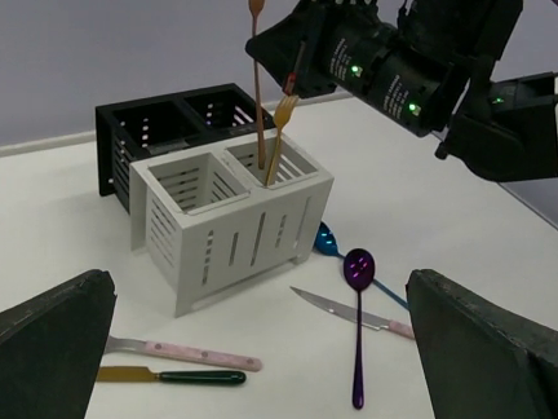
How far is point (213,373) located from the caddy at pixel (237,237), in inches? 5 in
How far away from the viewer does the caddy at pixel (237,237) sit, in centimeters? 51 cm
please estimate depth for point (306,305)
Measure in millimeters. 577 mm
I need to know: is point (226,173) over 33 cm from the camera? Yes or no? yes
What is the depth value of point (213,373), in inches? 19 in
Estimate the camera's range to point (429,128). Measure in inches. 15 in
